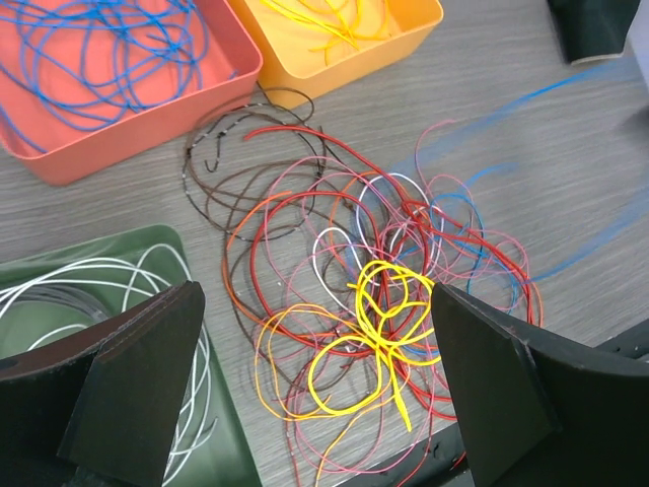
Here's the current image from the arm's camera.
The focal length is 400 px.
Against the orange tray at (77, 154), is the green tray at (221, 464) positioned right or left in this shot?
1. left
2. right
2
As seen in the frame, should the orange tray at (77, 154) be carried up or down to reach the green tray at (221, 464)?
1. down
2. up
1
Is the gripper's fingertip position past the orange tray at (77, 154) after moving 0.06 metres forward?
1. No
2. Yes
1
